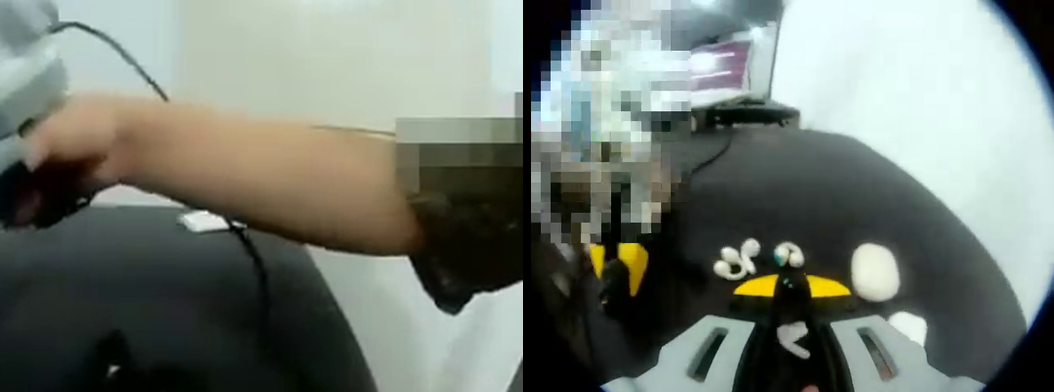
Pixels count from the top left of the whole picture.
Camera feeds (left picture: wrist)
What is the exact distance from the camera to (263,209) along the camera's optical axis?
0.796 feet

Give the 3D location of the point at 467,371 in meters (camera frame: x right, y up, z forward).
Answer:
(0.486, -0.361, 0.796)

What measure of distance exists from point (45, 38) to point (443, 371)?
92.2 centimetres

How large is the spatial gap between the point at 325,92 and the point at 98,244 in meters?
0.477

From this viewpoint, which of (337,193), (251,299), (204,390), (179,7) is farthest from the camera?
(179,7)

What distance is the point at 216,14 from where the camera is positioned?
69.3 cm

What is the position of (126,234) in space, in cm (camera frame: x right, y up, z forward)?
(-16.2, -4.5, 48.0)

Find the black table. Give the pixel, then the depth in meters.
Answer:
[173, 300], 0.279 meters

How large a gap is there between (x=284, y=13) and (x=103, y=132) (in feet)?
1.918

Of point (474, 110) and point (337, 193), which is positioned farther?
point (474, 110)

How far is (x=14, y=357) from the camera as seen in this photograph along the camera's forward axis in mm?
171

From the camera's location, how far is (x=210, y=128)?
23.4 cm

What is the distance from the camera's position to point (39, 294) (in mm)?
261

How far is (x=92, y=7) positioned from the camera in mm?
677

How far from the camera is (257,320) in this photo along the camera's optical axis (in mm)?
257

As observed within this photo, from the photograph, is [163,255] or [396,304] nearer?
[163,255]

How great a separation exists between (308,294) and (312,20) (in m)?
0.551

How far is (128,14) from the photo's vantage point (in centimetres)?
68.5
